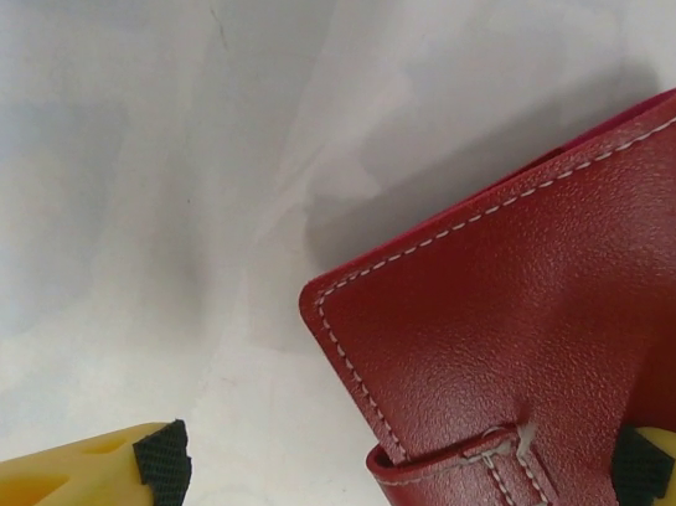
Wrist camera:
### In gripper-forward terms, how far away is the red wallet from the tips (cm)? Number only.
0.6

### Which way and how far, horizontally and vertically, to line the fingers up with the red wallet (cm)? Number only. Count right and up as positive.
2.8, 2.7

